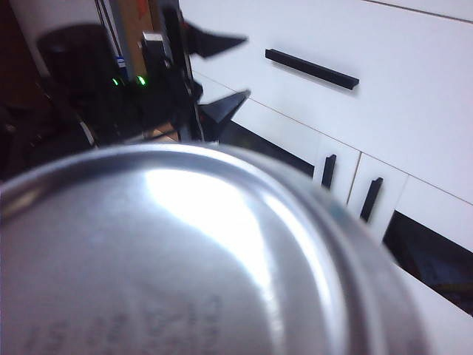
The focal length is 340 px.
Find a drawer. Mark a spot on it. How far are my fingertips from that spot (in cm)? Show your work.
Where the fingertips would meet: at (209, 307), depth ≈ 9.6 cm
Drawer: at (372, 169), depth ≈ 48.3 cm
Ahead = object depth - fingertip depth = 48.3 - 9.6 = 38.7 cm
Right of the fingertips ≈ 19.7 cm
Down from the fingertips ≈ -4.7 cm
Distance = √(ahead² + right² + down²) = √(38.7² + 19.7² + (-4.7)²) = 43.7 cm
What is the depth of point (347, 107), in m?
0.461
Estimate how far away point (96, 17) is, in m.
2.213
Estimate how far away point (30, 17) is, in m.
1.913
